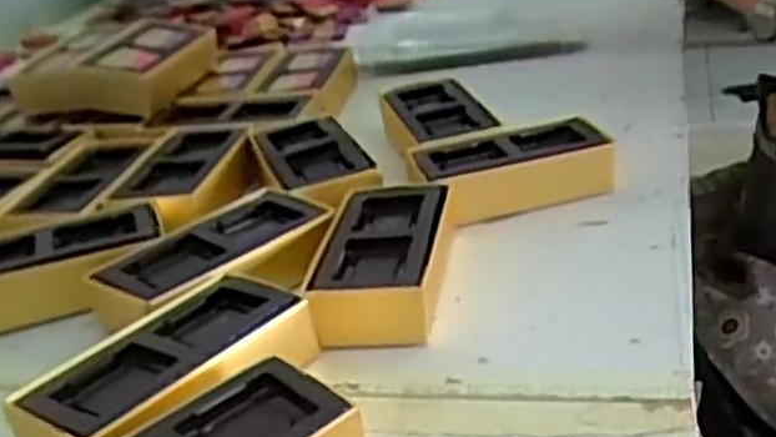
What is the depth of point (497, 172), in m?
0.55
